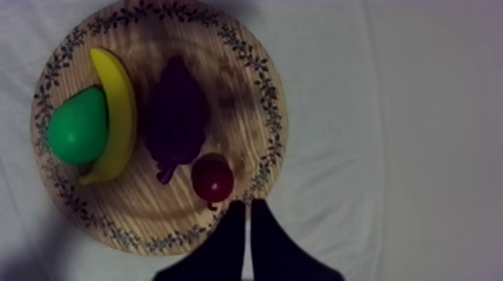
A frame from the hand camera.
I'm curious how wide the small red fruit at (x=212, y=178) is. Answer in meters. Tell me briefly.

Somewhere near 0.046 metres.

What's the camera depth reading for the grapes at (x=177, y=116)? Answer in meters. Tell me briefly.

0.281 metres.

